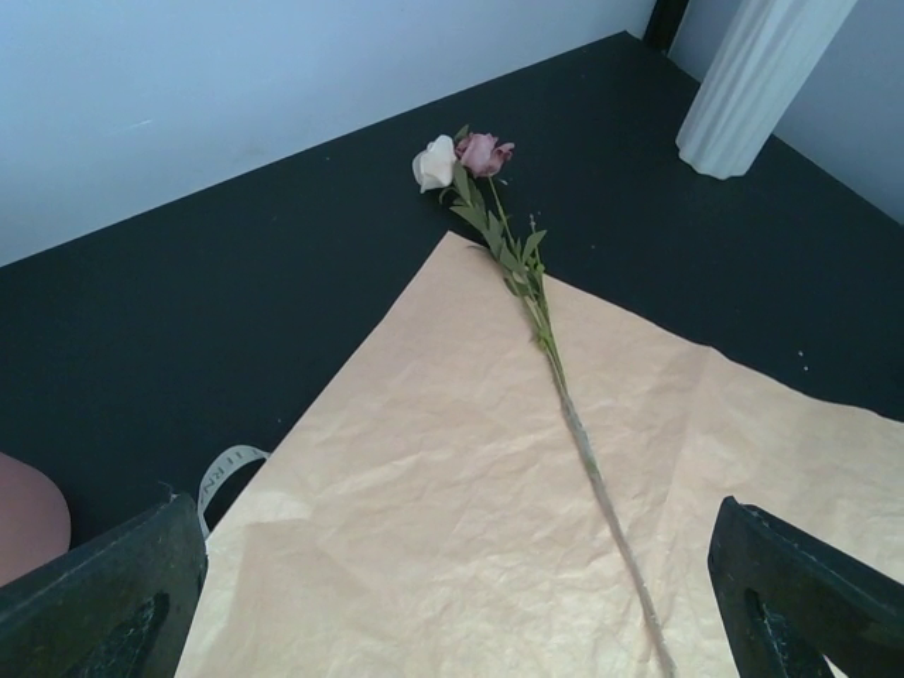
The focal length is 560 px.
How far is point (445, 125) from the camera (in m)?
0.585
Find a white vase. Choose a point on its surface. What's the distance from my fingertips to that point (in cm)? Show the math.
Where the fingertips would meet: at (457, 533), depth ≈ 9.6 cm
White vase: at (777, 41), depth ≈ 44.9 cm
Forward = object depth - fingertip depth = 44.9 - 9.6 = 35.3 cm
Right of the fingertips ≈ 26.6 cm
Down from the fingertips ≈ -28.1 cm
Total distance = √(forward² + right² + down²) = √(35.3² + 26.6² + (-28.1)²) = 52.4 cm
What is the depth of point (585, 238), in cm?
51.4
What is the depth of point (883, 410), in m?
0.435
